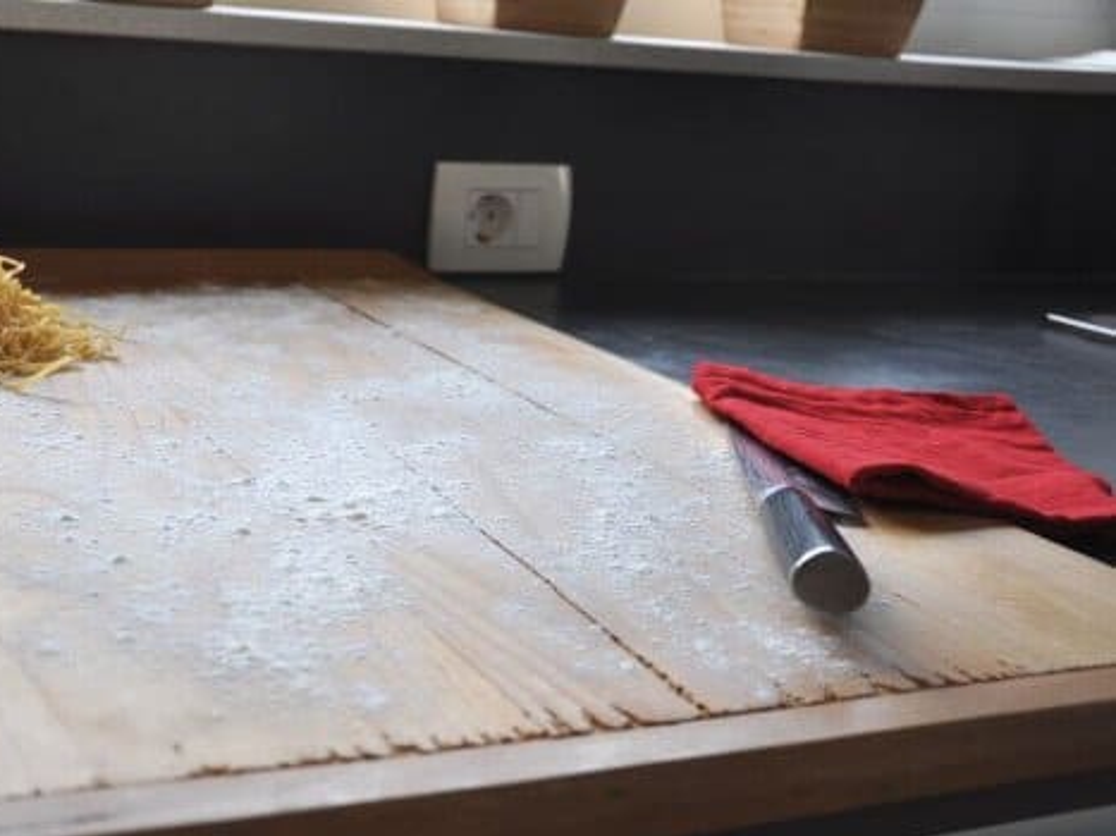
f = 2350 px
### the white electrical outlet how wide
Round it.
0.1m

### How far off is the white electrical outlet from whoever took this picture? Round it.
1.8m

### Confirm or deny: the chef's knife is wider than 0.09m.
no

